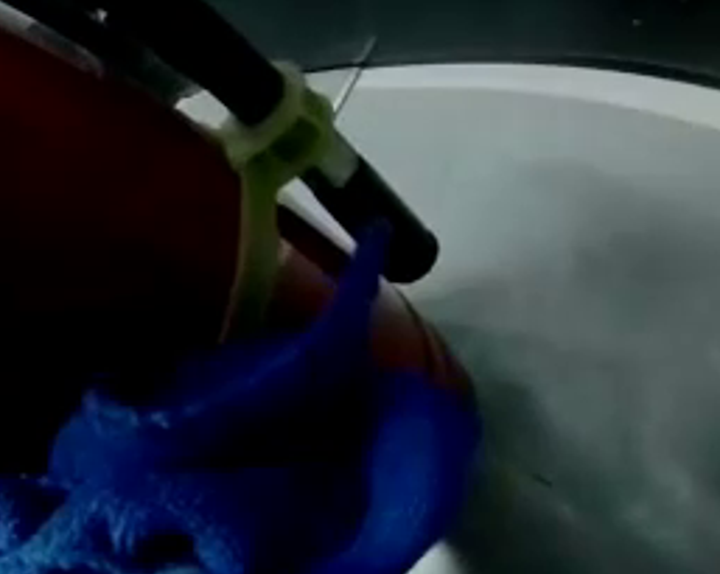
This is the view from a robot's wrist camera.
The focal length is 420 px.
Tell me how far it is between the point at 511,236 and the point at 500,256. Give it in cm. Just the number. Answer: 1.2
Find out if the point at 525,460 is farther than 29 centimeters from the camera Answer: No
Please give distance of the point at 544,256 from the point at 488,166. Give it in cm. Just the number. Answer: 6.5
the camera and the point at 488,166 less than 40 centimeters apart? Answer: Yes
